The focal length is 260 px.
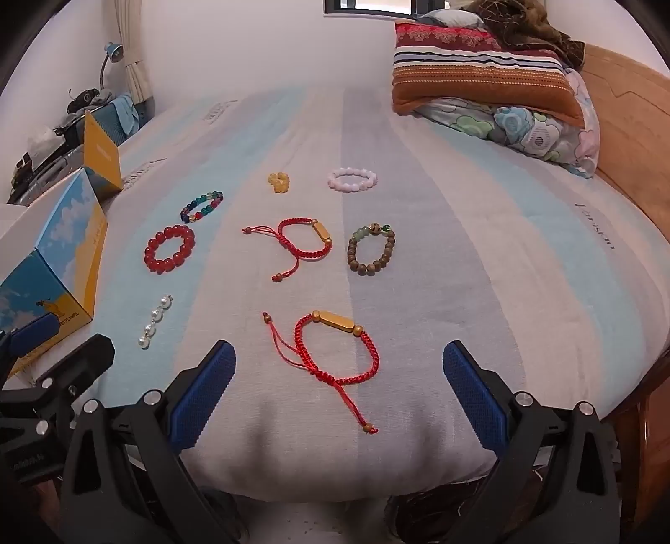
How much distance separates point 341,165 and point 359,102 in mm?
615

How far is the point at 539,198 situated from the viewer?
0.366 meters

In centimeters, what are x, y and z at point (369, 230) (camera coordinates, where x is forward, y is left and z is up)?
(27.4, -3.0, 4.6)

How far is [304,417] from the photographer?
0.500 feet

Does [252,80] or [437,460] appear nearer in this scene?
[437,460]

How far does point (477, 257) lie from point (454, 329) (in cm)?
10.2

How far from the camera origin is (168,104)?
0.925 meters

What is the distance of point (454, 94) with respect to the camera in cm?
61.0

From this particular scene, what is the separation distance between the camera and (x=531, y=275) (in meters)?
0.237

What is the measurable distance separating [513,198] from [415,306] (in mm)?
306

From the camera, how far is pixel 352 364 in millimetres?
179

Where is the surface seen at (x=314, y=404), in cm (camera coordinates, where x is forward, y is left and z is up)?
(15.9, 1.8, -8.9)

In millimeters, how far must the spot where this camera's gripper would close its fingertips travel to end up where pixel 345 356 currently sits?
60

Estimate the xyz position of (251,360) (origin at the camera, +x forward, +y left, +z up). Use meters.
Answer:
(0.179, 0.068, -0.066)

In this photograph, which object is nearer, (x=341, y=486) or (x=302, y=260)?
(x=341, y=486)

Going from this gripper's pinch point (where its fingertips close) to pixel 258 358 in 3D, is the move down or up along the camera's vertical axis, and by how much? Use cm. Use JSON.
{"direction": "down", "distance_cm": 2.8}

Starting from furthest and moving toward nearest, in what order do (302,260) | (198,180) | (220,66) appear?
1. (220,66)
2. (198,180)
3. (302,260)

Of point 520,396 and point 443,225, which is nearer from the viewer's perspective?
point 520,396

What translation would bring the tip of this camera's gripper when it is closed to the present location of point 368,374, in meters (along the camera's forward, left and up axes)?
(0.043, -0.018, -0.035)

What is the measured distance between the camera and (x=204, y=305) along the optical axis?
0.692ft

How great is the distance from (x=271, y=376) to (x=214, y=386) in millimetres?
92

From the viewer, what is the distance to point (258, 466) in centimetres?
12.7

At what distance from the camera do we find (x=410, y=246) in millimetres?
264

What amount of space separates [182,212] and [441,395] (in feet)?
1.199

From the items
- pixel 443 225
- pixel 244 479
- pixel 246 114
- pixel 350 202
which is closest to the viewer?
pixel 244 479

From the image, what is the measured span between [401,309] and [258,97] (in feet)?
3.703

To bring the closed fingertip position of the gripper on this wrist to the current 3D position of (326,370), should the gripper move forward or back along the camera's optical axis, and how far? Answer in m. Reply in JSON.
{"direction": "forward", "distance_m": 0.047}
